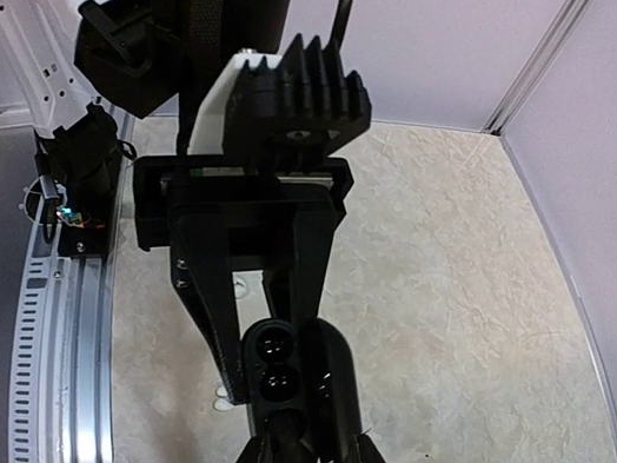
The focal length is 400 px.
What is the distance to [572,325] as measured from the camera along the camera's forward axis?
553mm

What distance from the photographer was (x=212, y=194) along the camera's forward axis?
0.159 metres

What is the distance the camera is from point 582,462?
0.426 meters

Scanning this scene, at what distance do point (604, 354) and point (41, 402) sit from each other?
0.825 meters

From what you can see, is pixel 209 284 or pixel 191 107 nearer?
pixel 209 284

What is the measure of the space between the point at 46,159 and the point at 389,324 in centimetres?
45.5

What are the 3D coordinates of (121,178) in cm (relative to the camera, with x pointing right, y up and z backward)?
(-26.8, 7.8, -53.3)

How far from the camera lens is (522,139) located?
0.742 metres

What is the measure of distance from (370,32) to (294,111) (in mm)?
587

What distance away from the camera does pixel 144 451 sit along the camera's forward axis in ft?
1.160

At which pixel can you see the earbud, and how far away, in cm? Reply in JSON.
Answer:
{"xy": [293, 450], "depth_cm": 13.2}

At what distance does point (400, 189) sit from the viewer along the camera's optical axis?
2.048ft

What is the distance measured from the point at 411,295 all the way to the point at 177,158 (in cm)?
42.6

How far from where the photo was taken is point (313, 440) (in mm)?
138

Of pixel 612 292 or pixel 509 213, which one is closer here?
pixel 612 292

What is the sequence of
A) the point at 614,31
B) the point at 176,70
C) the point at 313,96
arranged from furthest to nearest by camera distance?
the point at 614,31 > the point at 176,70 > the point at 313,96

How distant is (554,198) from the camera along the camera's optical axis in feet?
2.190

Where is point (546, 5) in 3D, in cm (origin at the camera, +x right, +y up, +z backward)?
(43.0, 41.2, -56.0)
